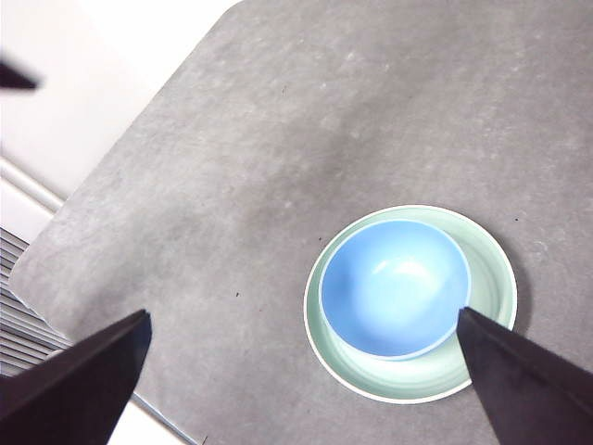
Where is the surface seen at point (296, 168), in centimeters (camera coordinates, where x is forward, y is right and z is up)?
(58.4, -1.0, 7.4)

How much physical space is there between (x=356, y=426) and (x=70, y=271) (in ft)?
1.694

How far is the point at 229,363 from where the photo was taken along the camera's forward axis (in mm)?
457

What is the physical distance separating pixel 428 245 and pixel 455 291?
0.167ft

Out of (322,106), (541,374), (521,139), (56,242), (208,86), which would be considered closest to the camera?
(541,374)

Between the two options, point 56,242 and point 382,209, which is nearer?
point 382,209

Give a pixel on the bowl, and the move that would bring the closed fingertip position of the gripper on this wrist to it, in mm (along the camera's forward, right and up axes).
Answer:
(393, 287), offset (300, 89, -38)

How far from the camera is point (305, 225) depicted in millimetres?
520

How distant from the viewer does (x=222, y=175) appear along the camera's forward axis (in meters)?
0.643

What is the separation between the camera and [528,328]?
1.180ft

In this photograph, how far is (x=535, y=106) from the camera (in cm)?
47.9

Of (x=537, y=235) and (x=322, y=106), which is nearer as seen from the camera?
(x=537, y=235)

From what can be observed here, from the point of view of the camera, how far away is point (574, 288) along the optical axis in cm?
36.1

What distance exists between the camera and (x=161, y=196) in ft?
2.218

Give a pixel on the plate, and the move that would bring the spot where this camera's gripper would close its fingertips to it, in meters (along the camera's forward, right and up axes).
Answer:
(485, 259), offset (0.271, 0.170, -0.006)

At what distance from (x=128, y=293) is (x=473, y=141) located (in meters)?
0.490

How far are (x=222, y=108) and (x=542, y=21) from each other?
0.500 metres

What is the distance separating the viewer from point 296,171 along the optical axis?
579 millimetres

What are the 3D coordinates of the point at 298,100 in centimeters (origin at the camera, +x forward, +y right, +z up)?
(66.7, -0.8, 19.3)
